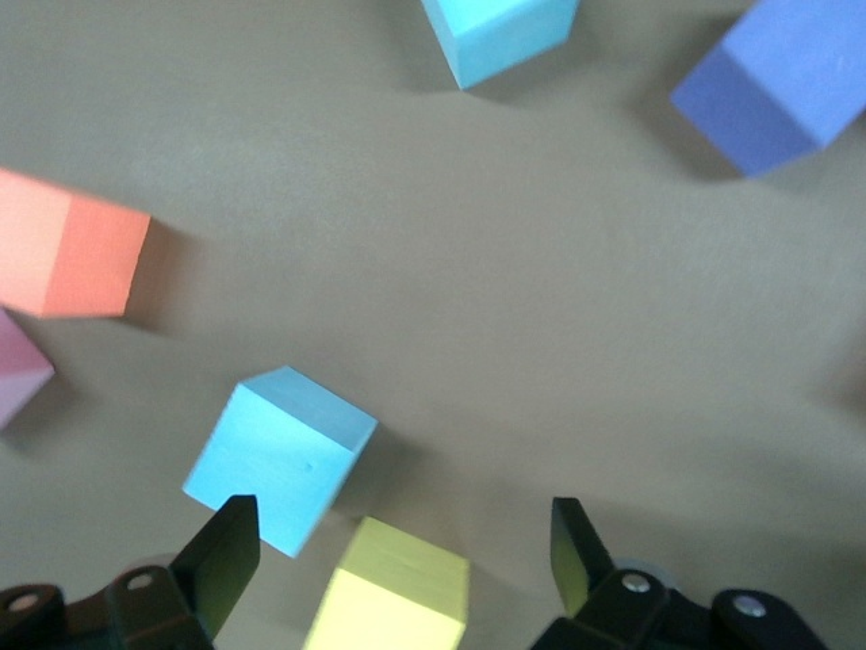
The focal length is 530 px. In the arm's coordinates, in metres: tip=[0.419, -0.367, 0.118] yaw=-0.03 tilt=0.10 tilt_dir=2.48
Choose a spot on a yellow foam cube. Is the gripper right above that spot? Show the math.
Yellow foam cube: at (390, 596)
Going straight down, the gripper lands at: (438, 436)
Offset right in the image ~ -0.019 m
Offset up in the image ~ -0.061 m
Image right, in the arm's axes = (cos(yaw), sin(yaw)) = (cos(-0.03), sin(-0.03)) = (1.000, -0.030)
Image up, in the arm's axes = (-sin(yaw), cos(yaw)) = (0.030, 1.000)
Move = offset right * image right + offset up * image up = -0.019 * (1.000, -0.030) + (-0.061) * (0.030, 1.000) = (-0.021, -0.060) m
Target = tip + move = (0.419, -0.367) + (-0.021, -0.060) = (0.398, -0.427) m
Length of the move = sqrt((-0.021)**2 + (-0.060)**2) = 0.064 m
Lined up (within 0.02 m)? 0.064 >= 0.02, so no
